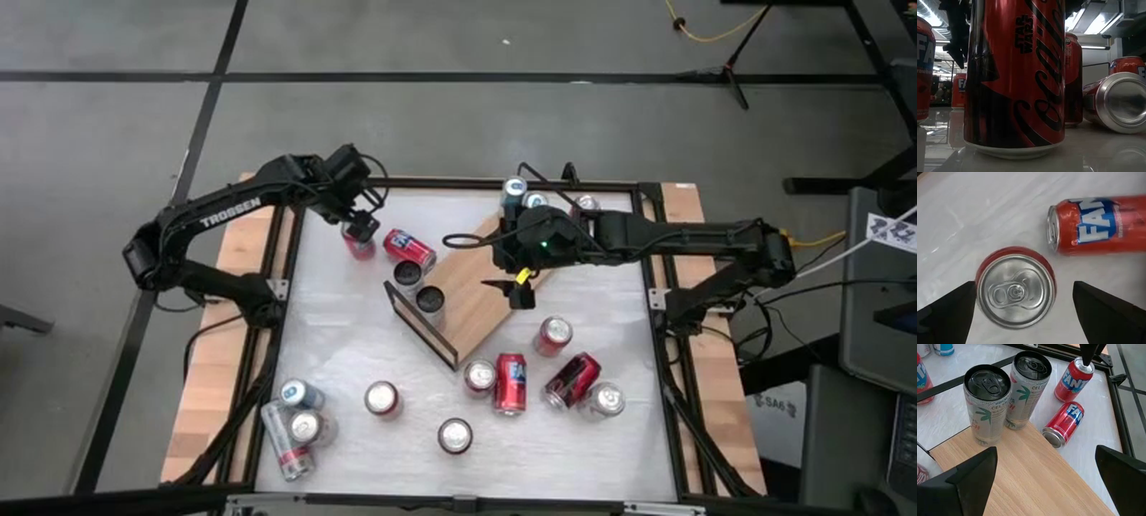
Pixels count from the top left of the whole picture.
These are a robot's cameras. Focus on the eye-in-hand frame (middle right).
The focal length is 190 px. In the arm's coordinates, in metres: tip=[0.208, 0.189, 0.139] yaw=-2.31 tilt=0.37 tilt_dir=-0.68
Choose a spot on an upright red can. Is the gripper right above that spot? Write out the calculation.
Upright red can: pixel (1016, 289)
Going straight down, the gripper lands at: (1020, 283)
Gap right in the image ≈ -0.003 m
Gap up in the image ≈ -0.004 m
Image right, in the arm's axes = (cos(yaw), sin(yaw)) = (cos(-2.31), sin(-2.31)) = (-0.674, -0.739)
Image up, in the arm's axes = (-sin(yaw), cos(yaw)) = (0.739, -0.674)
Move = gap right · image right + gap up · image up = -0.003 · (-0.674, -0.739) + (-0.004) · (0.739, -0.674) = (-0.001, 0.005) m
Goal = tip + move = (0.208, 0.189) + (-0.001, 0.005) = (0.207, 0.194) m
Length of the move = √((-0.001)² + 0.005²) = 0.005 m
Lined up (within 0.02 m)? 0.005 < 0.02, so yes
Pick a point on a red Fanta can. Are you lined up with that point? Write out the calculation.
Red Fanta can: pixel (1113, 224)
Going straight down, the gripper lands at: (1020, 283)
Gap right in the image ≈ 0.095 m
Gap up in the image ≈ 0.050 m
Image right, in the arm's axes = (cos(yaw), sin(yaw)) = (cos(-2.31), sin(-2.31)) = (-0.674, -0.739)
Image up, in the arm's axes = (-sin(yaw), cos(yaw)) = (0.739, -0.674)
Move = gap right · image right + gap up · image up = 0.095 · (-0.674, -0.739) + 0.050 · (0.739, -0.674) = (-0.027, -0.104) m
Goal = tip + move = (0.208, 0.189) + (-0.027, -0.104) = (0.181, 0.085) m
Length of the move = √((-0.027)² + (-0.104)²) = 0.107 m
Lined up (within 0.02 m)? 0.107 ≥ 0.02, so no
